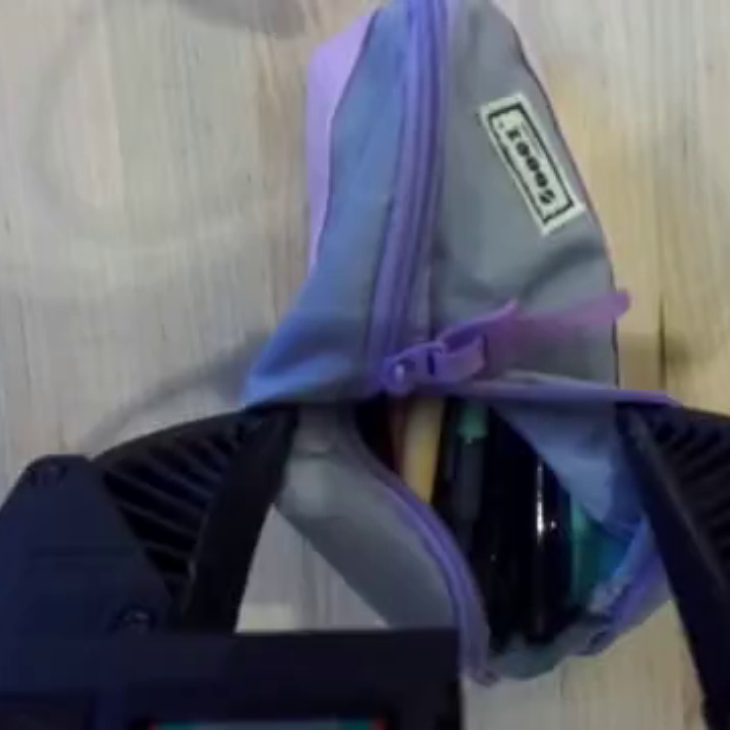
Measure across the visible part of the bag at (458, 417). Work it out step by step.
True size ≈ 19.9 cm
Edges: (316, 55), (555, 661)
Size in pixels = √((555 − 316)² + (661 − 55)²) = 651 px
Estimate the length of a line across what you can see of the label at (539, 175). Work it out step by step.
True size ≈ 3.9 cm
Edges: (499, 100), (565, 223)
Size in pixels = √((565 − 499)² + (223 − 100)²) = 140 px
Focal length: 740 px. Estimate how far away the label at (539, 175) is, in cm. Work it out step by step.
Distance from the camera = focal length × true size / size in pixels = 740 × 3.9 / 140 = 20.6 cm
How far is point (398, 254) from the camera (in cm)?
18.9
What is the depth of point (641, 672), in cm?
27.7
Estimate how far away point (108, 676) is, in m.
0.113
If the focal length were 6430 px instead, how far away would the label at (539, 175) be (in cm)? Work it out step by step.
Distance from the camera = focal length × true size / size in pixels = 6430 × 3.9 / 140 = 179.1 cm
